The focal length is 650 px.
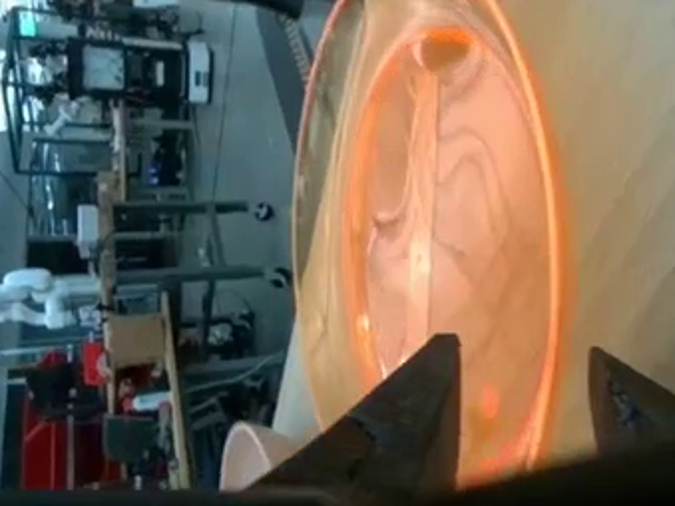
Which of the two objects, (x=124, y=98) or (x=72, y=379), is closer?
(x=72, y=379)

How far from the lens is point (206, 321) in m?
4.146

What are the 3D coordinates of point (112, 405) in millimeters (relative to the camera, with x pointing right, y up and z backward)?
(-1110, -769, -3491)

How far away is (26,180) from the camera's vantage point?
454.1cm

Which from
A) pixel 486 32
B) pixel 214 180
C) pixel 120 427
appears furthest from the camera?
pixel 214 180

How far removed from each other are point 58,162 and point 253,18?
5.268ft

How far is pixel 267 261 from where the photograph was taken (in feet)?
13.509

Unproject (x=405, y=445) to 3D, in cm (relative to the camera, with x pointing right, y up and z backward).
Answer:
(0.7, -2.0, -6.8)

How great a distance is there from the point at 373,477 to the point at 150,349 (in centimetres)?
355.4

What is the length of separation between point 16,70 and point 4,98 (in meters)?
0.191

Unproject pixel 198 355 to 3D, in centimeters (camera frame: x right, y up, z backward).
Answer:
(-80.3, -60.9, -402.6)

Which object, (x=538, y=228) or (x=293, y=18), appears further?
(x=293, y=18)

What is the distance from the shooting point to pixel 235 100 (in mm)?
4678

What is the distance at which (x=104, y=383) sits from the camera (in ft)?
11.992

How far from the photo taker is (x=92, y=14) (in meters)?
4.565

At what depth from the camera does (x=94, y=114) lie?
4644mm

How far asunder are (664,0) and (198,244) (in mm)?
4404

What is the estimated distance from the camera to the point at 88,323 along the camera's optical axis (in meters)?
3.503

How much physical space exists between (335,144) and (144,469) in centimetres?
356.1

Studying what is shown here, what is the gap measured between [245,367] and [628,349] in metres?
3.759

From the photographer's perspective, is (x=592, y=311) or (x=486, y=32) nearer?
(x=592, y=311)

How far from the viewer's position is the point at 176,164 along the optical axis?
4.993 meters

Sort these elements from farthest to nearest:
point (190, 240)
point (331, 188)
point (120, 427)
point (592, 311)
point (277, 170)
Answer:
1. point (190, 240)
2. point (277, 170)
3. point (120, 427)
4. point (331, 188)
5. point (592, 311)
